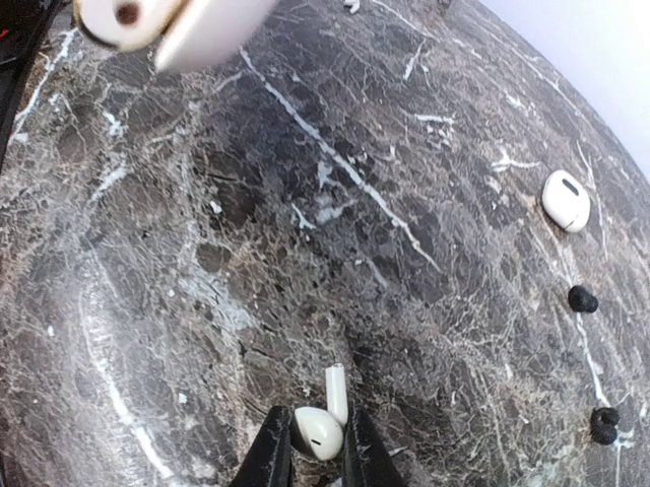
Which is the closer of the two, the spot at pixel (137,233) or the spot at pixel (81,386)?
=> The spot at pixel (81,386)
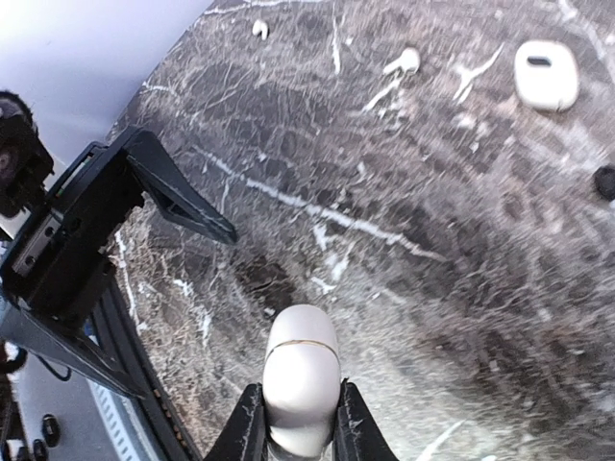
Which is the closer of the two, the spot at pixel (298,24) or the spot at pixel (25,291)?
=> The spot at pixel (25,291)
